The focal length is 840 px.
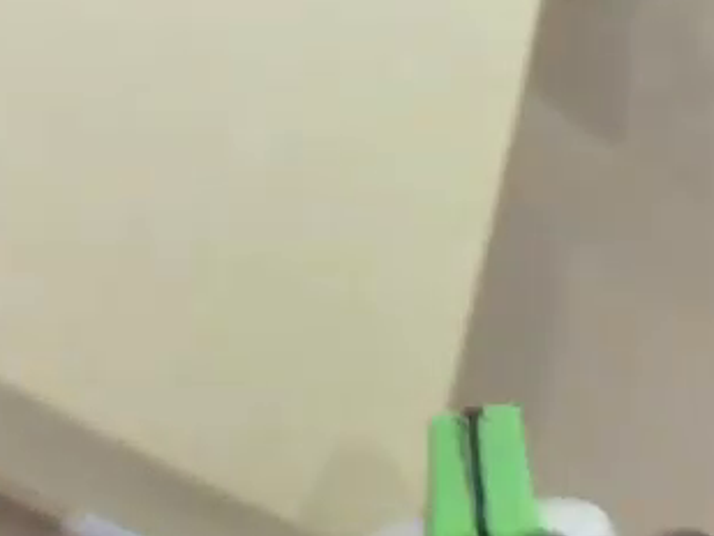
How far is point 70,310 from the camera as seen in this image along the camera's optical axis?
165 millimetres

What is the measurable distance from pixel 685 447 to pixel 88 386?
0.345 meters

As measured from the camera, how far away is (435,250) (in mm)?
222

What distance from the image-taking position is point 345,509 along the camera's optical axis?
17.9cm

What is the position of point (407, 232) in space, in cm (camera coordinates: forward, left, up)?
(22.0, -1.3, 0.9)

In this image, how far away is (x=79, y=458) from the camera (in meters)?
0.180

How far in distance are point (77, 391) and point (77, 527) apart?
11.6cm

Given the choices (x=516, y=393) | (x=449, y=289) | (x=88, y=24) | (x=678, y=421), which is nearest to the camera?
(x=88, y=24)

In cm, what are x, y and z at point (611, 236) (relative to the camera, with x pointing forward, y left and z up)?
(44.7, -14.0, 1.7)

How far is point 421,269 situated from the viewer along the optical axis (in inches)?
8.54

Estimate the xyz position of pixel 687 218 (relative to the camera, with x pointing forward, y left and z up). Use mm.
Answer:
(491, -204, 30)

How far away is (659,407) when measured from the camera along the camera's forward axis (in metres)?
0.413

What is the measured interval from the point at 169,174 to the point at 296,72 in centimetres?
5.3

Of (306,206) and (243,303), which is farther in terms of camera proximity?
(306,206)

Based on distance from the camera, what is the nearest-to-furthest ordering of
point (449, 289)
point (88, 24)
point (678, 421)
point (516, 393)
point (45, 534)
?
point (88, 24)
point (449, 289)
point (45, 534)
point (516, 393)
point (678, 421)

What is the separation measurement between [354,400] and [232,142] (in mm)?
69

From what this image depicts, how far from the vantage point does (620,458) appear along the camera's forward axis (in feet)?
1.270

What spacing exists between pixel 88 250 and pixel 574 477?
0.884ft

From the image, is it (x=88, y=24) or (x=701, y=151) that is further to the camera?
(x=701, y=151)

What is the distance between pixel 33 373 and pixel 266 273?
0.060 meters

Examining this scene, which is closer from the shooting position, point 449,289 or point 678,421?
point 449,289

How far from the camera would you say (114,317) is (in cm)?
17.0

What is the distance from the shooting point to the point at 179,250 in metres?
0.184
